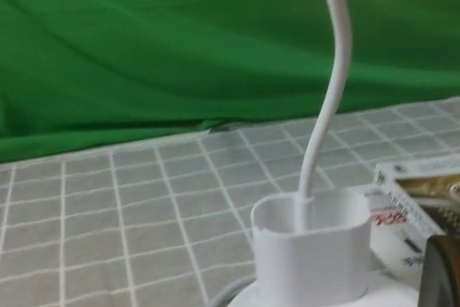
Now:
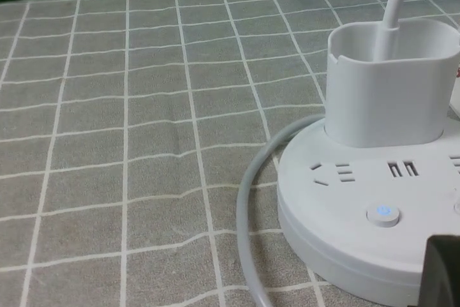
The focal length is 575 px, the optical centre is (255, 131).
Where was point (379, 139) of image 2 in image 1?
[309, 301]
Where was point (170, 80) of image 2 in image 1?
[107, 247]
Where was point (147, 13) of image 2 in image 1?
[83, 177]
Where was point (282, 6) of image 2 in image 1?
[214, 161]
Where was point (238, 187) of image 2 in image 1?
out of view
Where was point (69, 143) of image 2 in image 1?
out of view
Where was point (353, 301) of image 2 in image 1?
out of view
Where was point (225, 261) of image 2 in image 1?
out of view
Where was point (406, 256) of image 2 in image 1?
out of view
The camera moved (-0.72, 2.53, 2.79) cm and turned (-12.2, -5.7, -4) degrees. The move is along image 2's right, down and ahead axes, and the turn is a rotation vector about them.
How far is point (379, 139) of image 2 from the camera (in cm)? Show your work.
Same point in image 1: (309, 301)
Lens distortion: small
Without the rotation = (309, 301) rotated by (12.2, 5.7, 4) degrees = (357, 180)
Shift in y = 180 - 139 = 41 px
Pixels from centre = 180 - 131 = 49 px
Depth = (focal length * move down - pixels from centre * move ahead) / shift = (575 * 2.53 - 49 * 2.79) / 41 = (1454.75 - 136.71) / 41 = 1318.04 / 41 = 32.1 cm
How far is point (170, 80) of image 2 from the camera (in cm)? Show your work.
Same point in image 1: (107, 247)
Lens distortion: small
Without the rotation = (107, 247) rotated by (12.2, 5.7, 4) degrees = (166, 114)
Shift in y = 114 - 80 = 34 px
Pixels from centre = 114 - 131 = -17 px
Depth = (focal length * move down - pixels from centre * move ahead) / shift = (575 * 2.53 - (-17) * 2.79) / 34 = (1454.75 - (-47.43)) / 34 = 1502.18 / 34 = 44.2 cm
